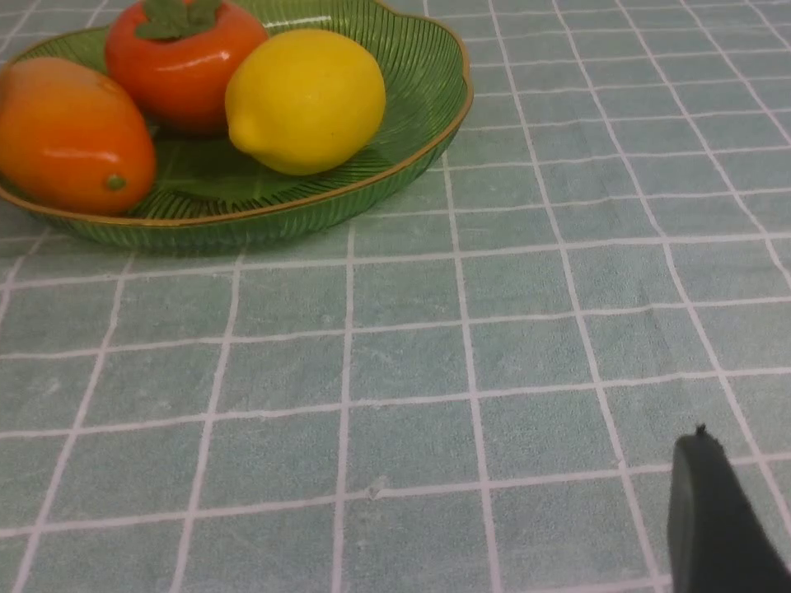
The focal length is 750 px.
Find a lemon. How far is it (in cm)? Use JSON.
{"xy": [305, 89], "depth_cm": 35.8}
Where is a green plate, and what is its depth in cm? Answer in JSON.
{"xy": [206, 200], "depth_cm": 37.7}
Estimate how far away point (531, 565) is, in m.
0.232
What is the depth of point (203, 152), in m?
0.411
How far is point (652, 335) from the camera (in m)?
0.305
